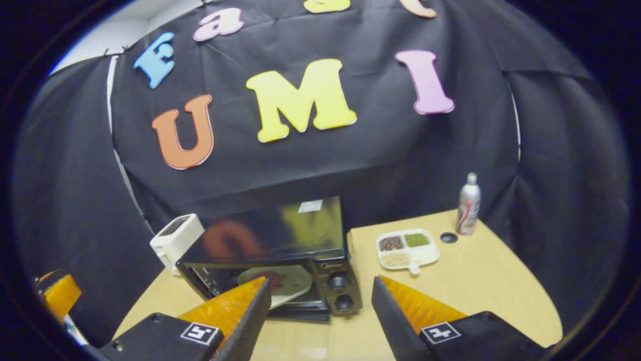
Which has the lower depth value, the bottle at (469, 203) or the oven at (275, 247)?

oven

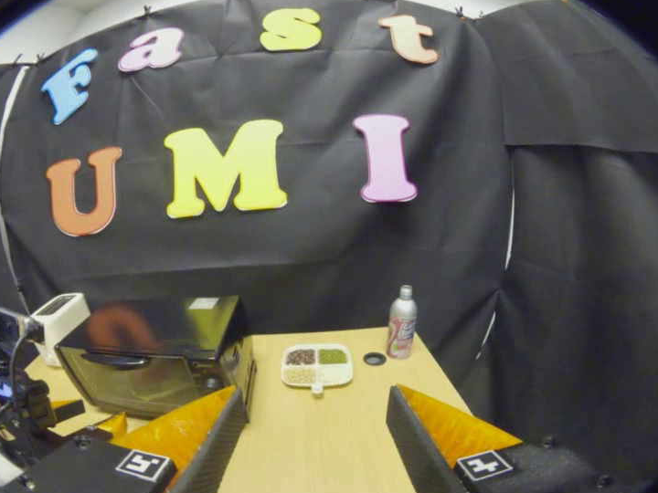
Which has the lower depth value, the oven at (154, 355) or the small dark lid at (375, 359)?

oven

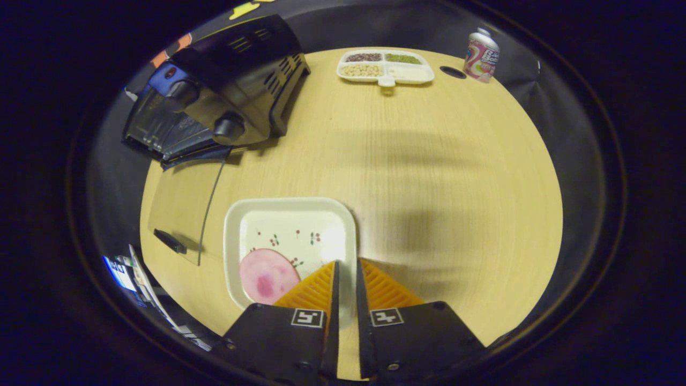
Which has the lower depth value, the surface at (213, 162) or the surface at (305, 209)?

surface at (305, 209)

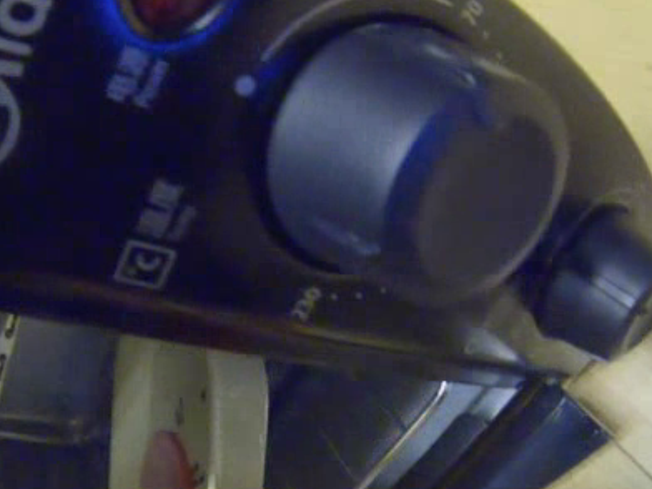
Which has the lower depth value, the surface at (479, 443) or the surface at (238, 383)?

surface at (238, 383)

